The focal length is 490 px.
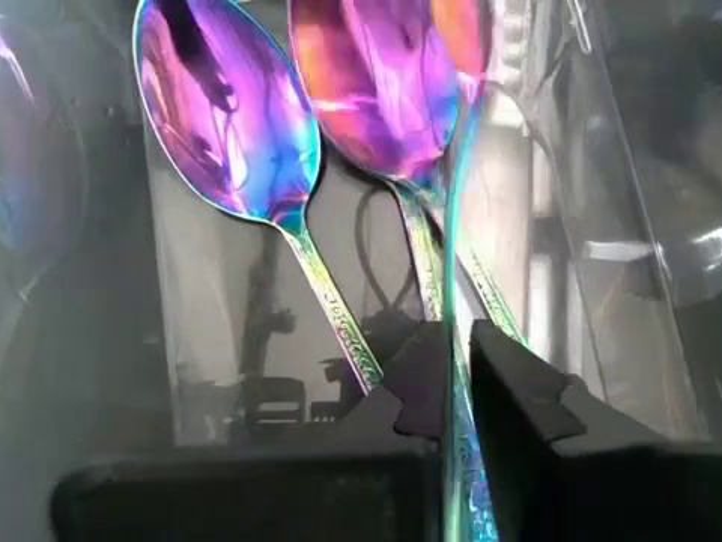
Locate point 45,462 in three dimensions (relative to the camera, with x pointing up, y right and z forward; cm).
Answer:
(-5.5, -9.0, 14.7)

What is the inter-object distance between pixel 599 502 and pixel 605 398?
10.6 cm

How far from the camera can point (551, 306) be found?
139 mm

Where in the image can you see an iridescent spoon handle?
(455, 325)

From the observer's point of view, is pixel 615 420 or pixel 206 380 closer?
pixel 615 420

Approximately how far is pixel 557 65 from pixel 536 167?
3.6 cm

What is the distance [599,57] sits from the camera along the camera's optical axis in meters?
0.151

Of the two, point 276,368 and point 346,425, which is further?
point 276,368

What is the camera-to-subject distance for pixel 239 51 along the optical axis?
0.131 meters

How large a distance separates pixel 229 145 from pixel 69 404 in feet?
0.292

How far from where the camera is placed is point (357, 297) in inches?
5.60

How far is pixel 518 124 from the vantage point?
14.5 centimetres

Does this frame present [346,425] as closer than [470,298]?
Yes

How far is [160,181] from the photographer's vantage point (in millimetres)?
155

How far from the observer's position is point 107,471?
3.6 cm

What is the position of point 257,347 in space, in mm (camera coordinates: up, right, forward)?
(-22, -30, 145)

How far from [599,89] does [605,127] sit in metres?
0.013

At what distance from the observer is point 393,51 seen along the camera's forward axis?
12.5 cm
